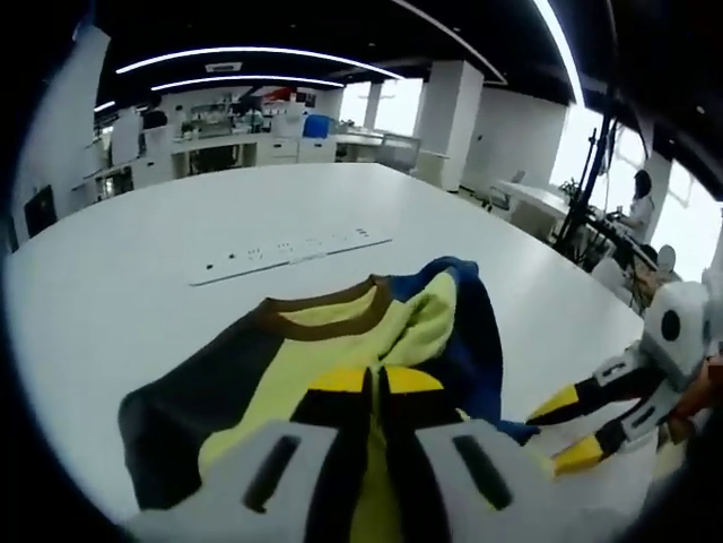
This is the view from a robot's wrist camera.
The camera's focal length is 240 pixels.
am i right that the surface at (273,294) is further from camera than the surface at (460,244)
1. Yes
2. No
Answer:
2
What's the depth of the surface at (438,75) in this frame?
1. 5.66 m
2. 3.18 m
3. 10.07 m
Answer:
2
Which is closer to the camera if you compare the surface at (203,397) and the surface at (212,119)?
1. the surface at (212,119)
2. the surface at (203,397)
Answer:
2
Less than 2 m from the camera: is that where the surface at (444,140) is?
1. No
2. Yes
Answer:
1
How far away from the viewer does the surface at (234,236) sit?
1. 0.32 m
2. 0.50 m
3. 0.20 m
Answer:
1
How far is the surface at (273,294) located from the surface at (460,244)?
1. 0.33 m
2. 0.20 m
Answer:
1
